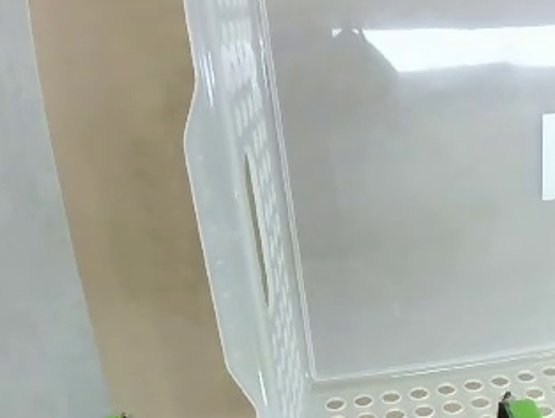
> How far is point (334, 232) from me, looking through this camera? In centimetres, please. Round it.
25 cm
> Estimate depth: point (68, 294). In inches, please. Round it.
46 in
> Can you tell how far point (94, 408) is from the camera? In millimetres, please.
1253 mm
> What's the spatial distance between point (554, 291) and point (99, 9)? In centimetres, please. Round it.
22 cm
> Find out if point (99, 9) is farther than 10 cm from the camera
Yes
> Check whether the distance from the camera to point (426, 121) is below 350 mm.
Yes
